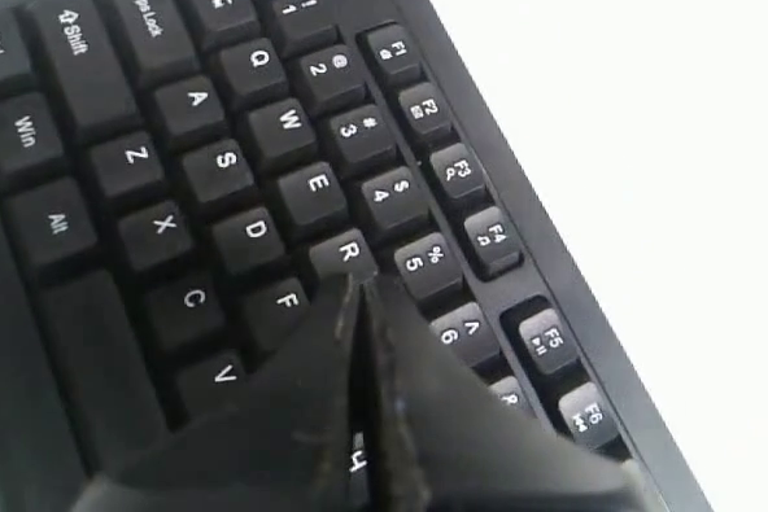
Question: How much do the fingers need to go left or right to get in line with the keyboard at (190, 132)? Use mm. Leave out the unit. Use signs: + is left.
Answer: 41

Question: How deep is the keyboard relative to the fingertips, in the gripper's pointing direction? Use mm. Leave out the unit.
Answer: 53

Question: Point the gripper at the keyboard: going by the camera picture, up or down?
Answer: up

